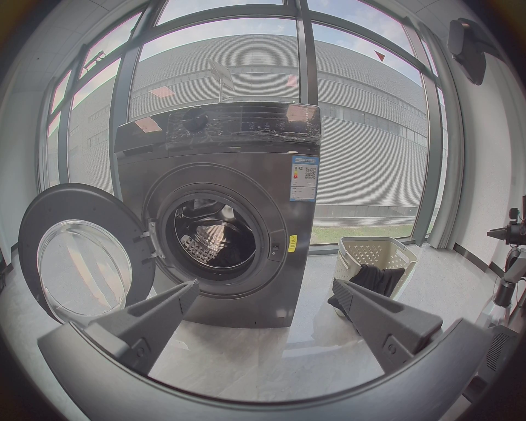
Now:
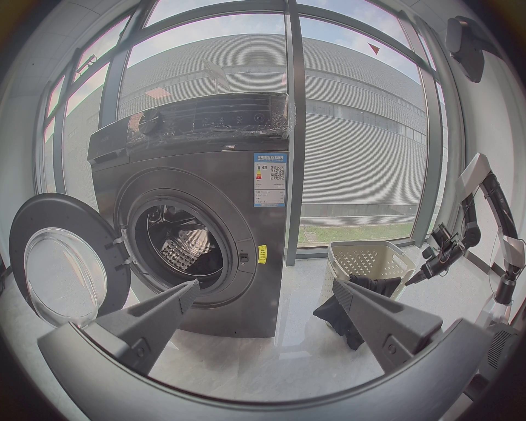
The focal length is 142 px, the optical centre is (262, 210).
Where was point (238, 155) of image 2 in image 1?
[279, 157]
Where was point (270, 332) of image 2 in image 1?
[288, 321]
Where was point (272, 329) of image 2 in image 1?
[290, 318]
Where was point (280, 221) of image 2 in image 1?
[309, 214]
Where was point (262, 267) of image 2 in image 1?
[290, 255]
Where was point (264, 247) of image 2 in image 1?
[294, 236]
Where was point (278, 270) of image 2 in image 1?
[303, 259]
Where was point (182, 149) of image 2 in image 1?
[227, 148]
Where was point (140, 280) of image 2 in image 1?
[164, 274]
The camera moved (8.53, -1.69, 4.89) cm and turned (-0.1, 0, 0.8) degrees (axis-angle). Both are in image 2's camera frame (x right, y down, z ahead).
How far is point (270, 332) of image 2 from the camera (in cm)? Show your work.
Match in image 1: (288, 321)
Lens distortion: too large to triangulate
Depth by eye ≈ 47.3 cm
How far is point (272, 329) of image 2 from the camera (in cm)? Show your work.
Match in image 1: (290, 318)
Lens distortion: too large to triangulate
Depth by eye ≈ 46.5 cm
